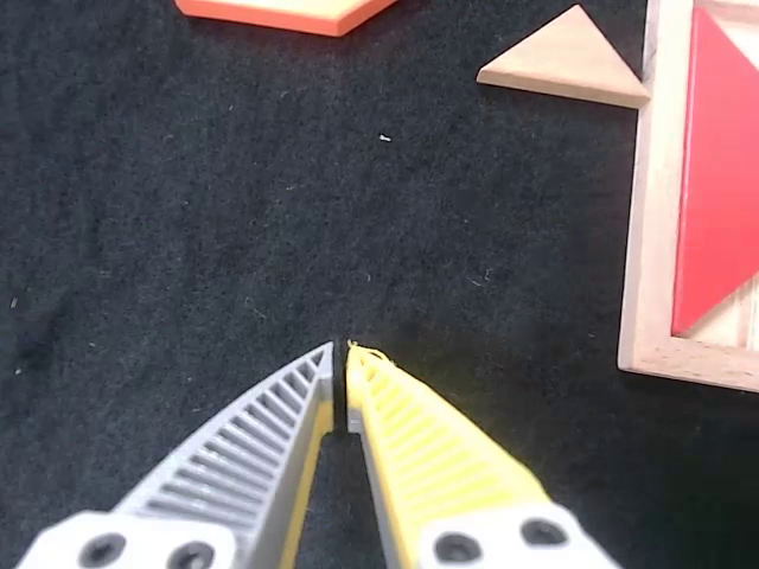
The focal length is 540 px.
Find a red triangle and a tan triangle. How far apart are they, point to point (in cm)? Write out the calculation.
Red triangle: at (718, 242), depth ≈ 14.8 cm
Tan triangle: at (567, 59), depth ≈ 15.8 cm
Gap across the image ≈ 6.6 cm
Depth gap = 15.8 − 14.8 = 1.0 cm
Straight-line distance = √(gap across the image² + depth gap²) = √(6.6² + 1.0²) = 6.7 cm
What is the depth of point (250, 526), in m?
0.081
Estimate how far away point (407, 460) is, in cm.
9.7
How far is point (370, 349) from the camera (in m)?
0.150
